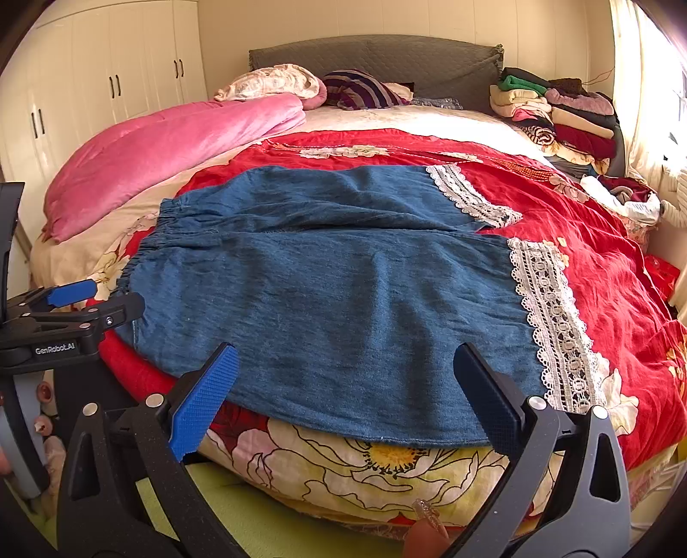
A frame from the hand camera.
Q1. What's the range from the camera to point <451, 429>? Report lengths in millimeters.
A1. 138 mm.

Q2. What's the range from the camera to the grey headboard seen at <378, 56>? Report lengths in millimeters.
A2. 1458 mm.

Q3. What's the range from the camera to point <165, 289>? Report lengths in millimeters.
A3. 225 mm.

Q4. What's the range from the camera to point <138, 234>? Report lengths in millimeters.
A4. 317 mm.

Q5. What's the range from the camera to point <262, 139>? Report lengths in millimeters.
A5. 796 mm.

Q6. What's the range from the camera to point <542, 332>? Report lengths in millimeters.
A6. 175 mm.

